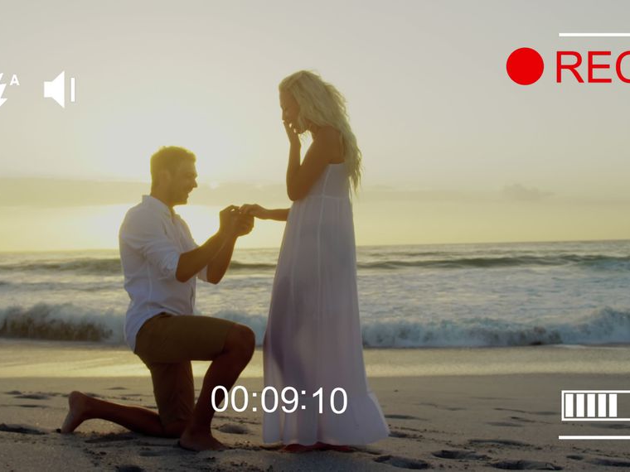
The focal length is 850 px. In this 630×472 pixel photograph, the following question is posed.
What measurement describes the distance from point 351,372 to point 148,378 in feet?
13.5

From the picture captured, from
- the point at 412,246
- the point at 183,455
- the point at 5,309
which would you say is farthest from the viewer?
the point at 412,246

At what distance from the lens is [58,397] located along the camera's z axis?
640 centimetres

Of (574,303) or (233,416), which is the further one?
(574,303)

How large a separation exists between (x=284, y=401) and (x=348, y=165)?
1206mm

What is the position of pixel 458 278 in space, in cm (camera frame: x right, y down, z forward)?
(356, 106, 2136)

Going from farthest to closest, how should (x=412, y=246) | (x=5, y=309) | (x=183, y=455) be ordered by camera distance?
(x=412, y=246), (x=5, y=309), (x=183, y=455)

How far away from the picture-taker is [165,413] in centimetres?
461

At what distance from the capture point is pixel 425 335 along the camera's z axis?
12164mm

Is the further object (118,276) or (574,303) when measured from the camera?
(118,276)

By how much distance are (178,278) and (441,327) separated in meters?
8.72

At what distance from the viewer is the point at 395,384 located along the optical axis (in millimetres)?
7808

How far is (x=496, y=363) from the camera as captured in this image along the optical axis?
9717 millimetres

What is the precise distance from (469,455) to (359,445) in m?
0.57

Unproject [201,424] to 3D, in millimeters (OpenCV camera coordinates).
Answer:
(-559, 932, 4187)

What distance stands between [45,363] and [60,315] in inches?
173

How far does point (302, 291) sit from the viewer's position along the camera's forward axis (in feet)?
13.7

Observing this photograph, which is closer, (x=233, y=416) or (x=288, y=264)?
(x=288, y=264)

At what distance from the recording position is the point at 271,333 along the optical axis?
427 cm

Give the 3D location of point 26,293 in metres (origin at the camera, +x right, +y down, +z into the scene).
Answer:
(-6.59, 1.32, 19.19)

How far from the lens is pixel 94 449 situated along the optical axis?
4174mm

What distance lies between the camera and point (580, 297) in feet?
54.1

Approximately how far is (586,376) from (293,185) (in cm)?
544
